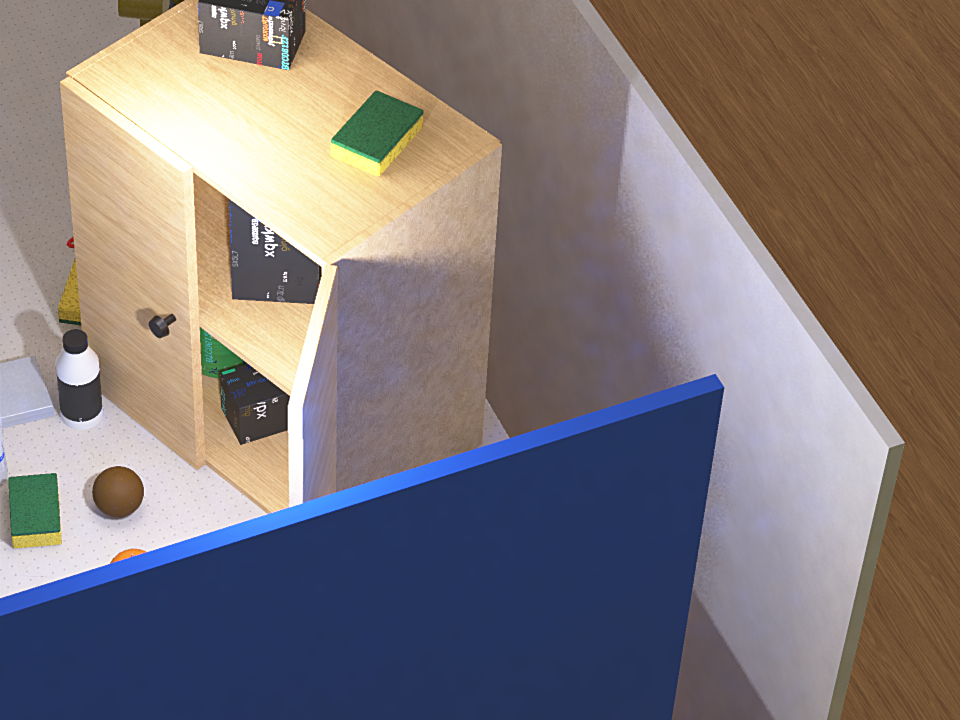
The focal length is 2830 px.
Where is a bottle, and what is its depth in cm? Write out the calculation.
Location: (78, 382)
Opposite edges: (57, 381), (99, 377)
Size in the image = sqrt((99 - 57)^2 + (381 - 377)^2) = 42 px
Real size ≈ 5.1 cm
Distance from the camera = focal length * real size / size in the image = 2830 * 5.1 / 42 = 343.6 cm
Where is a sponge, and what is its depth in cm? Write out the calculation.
Location: (34, 510)
Opposite edges: (10, 512), (59, 509)
Size in the image = sqrt((59 - 10)^2 + (512 - 509)^2) = 49 px
Real size ≈ 5.8 cm
Distance from the camera = focal length * real size / size in the image = 2830 * 5.8 / 49 = 335.0 cm
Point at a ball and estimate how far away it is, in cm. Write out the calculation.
Location: (118, 491)
Opposite edges: (100, 510), (135, 474)
Size in the image = sqrt((135 - 100)^2 + (510 - 474)^2) = 50 px
Real size ≈ 5.9 cm
Distance from the camera = focal length * real size / size in the image = 2830 * 5.9 / 50 = 333.9 cm
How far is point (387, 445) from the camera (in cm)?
332.9
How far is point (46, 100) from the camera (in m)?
3.90
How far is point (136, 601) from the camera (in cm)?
270.7
